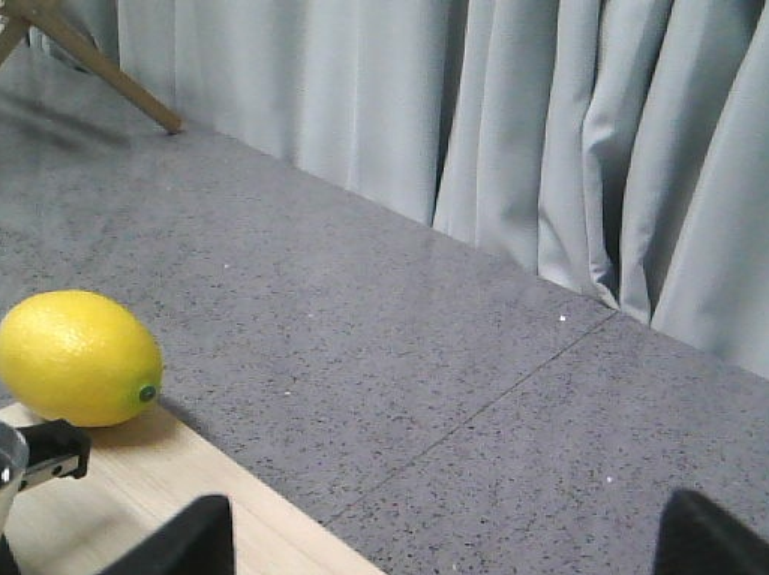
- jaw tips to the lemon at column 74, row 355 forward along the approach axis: 22 centimeters
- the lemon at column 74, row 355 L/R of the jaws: left
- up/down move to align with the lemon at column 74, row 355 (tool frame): down 5 centimeters
